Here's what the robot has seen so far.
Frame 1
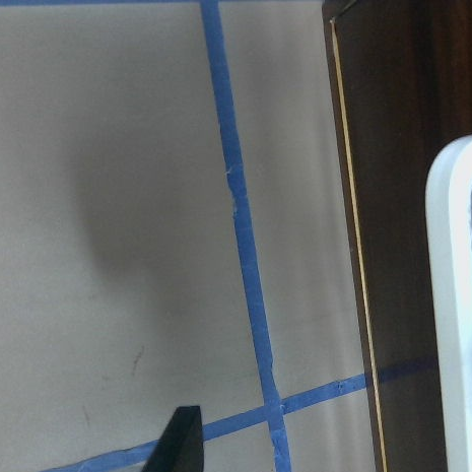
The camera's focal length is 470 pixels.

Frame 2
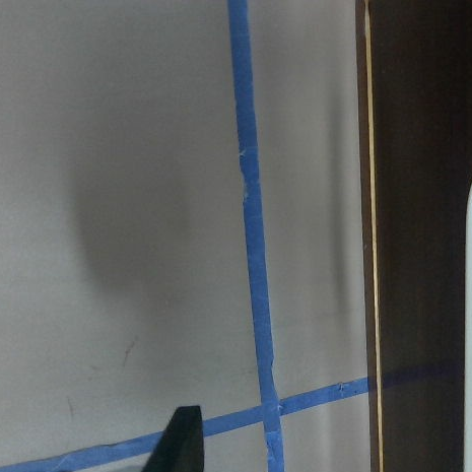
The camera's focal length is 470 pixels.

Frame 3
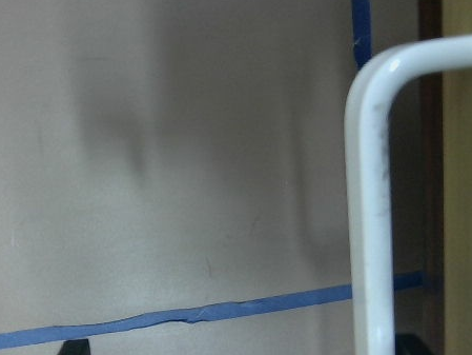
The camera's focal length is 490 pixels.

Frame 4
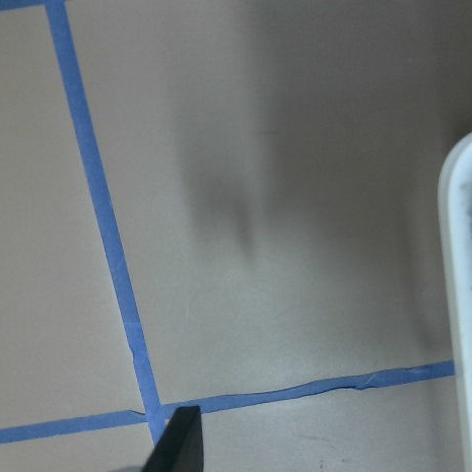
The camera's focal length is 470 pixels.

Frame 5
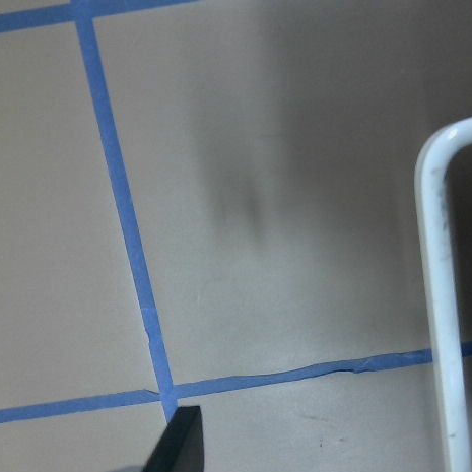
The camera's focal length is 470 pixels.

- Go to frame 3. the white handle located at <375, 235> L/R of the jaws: right
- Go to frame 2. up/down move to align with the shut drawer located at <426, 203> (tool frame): 3 inches up
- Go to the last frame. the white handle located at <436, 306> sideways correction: 1 inch to the right
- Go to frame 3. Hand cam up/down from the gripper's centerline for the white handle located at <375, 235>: up
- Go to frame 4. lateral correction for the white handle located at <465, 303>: right
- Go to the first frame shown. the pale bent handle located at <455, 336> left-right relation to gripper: right
